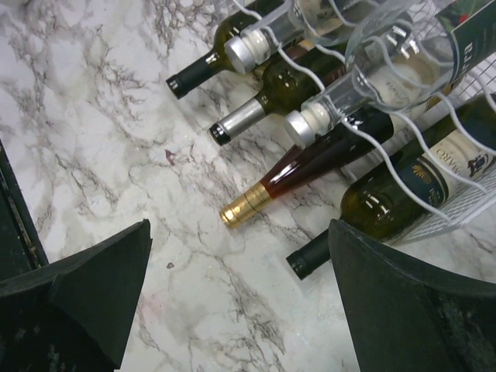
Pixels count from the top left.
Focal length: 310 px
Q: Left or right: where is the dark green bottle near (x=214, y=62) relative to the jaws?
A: Left
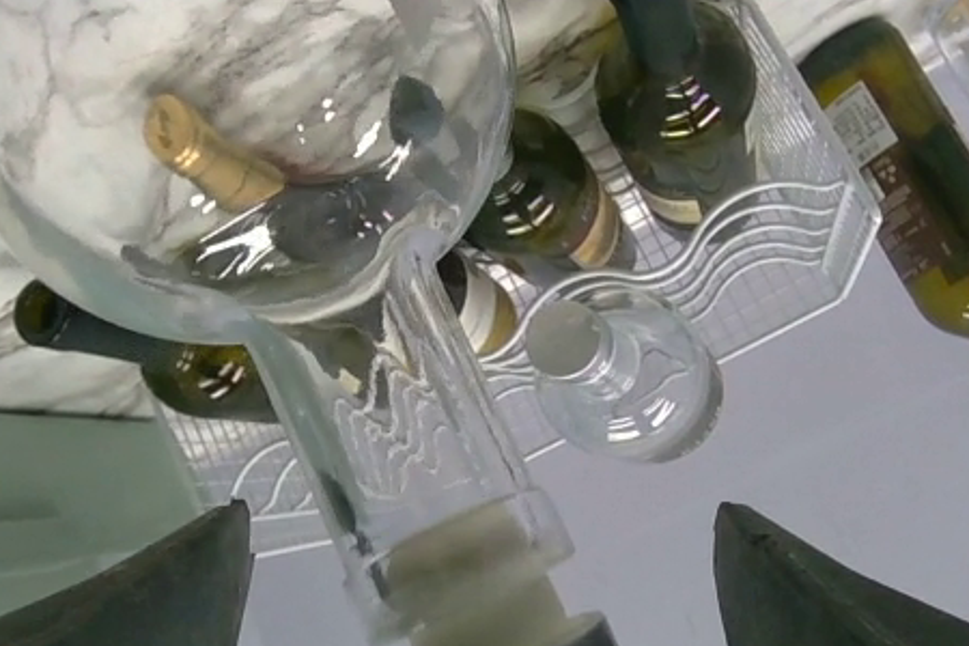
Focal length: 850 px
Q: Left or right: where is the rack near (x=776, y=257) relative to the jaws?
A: Right
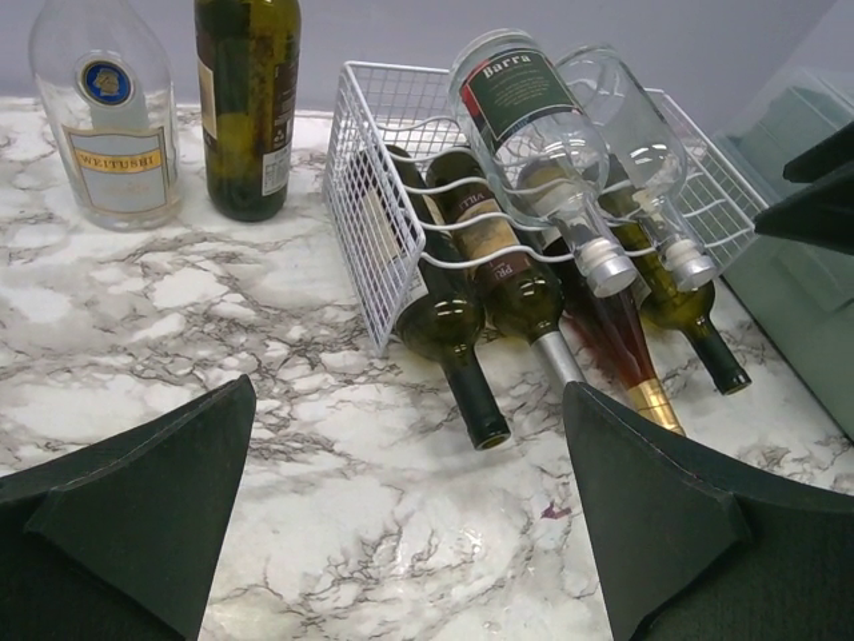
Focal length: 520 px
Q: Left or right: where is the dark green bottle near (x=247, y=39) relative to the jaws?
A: Left
